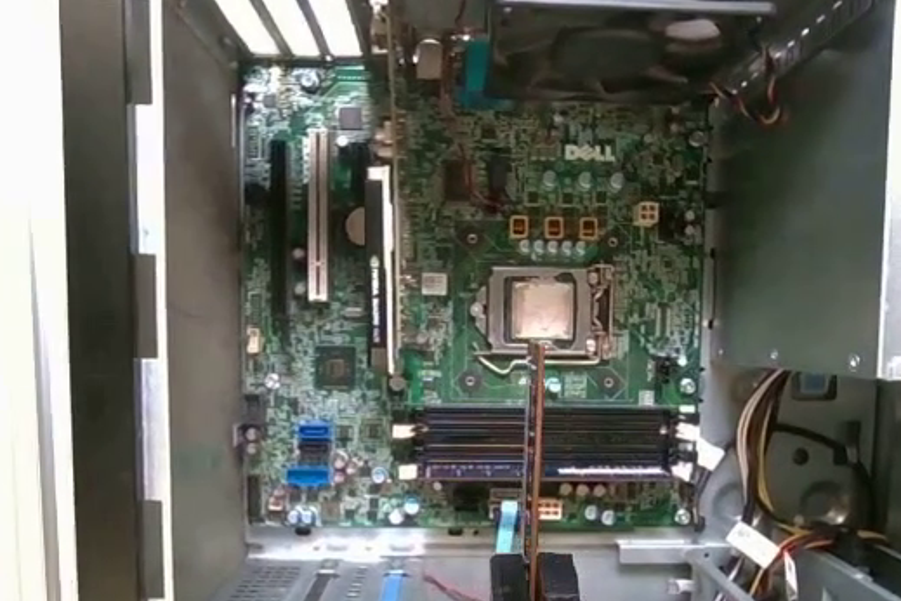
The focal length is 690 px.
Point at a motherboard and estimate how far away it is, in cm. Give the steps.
Pixel: (438, 228)
Opposite edges: (467, 530), (476, 48)
Span in pixels = √((476 - 467)² + (530 - 48)²) = 482 px
True span ≈ 24.3 cm
Depth = focal length × true span / span in pixels = 690 × 24.3 / 482 = 34.8 cm
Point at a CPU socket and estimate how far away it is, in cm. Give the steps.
Pixel: (554, 306)
Opposite edges: (473, 311), (610, 311)
Span in pixels = 610 - 473 = 137 px
True span ≈ 7.4 cm
Depth = focal length × true span / span in pixels = 690 × 7.4 / 137 = 37.3 cm
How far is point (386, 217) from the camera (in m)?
0.29
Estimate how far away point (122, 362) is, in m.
0.21
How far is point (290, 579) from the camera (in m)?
0.35
